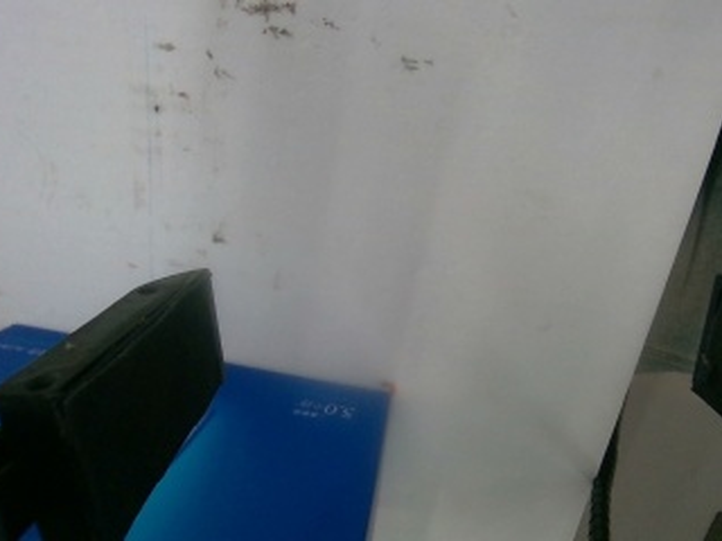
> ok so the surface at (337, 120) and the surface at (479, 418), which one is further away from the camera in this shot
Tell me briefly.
The farther one is the surface at (479, 418).
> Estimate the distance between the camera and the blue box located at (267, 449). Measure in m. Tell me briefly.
Roughly 0.252 m from the viewpoint.
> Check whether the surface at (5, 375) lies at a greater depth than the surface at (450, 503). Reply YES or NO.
NO
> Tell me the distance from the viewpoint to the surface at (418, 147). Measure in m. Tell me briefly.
The camera is 0.257 m from the surface at (418, 147).
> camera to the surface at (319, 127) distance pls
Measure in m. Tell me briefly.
Depth: 0.262 m.
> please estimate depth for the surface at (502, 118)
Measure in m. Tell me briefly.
Looks like 0.246 m.
